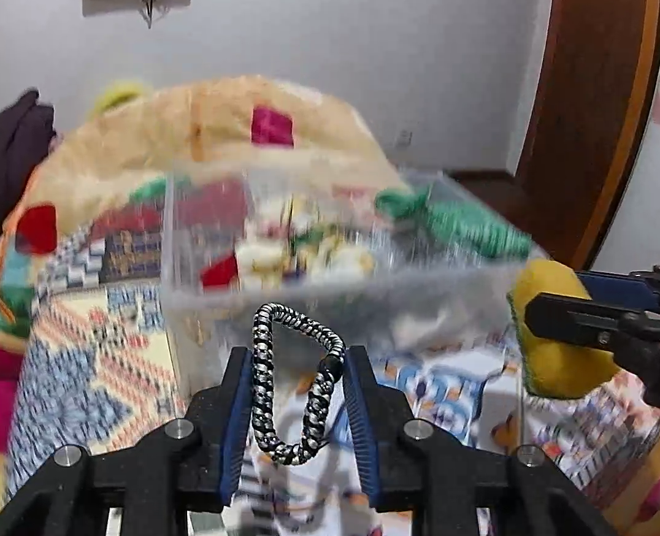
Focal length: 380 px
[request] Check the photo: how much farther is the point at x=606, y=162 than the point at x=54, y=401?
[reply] 128.8 centimeters
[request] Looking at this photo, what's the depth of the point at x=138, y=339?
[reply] 22.2 centimeters
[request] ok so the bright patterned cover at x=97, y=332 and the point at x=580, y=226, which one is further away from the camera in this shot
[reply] the point at x=580, y=226
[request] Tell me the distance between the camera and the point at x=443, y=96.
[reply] 173.4 centimeters
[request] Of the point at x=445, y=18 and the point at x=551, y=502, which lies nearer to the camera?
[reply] the point at x=551, y=502
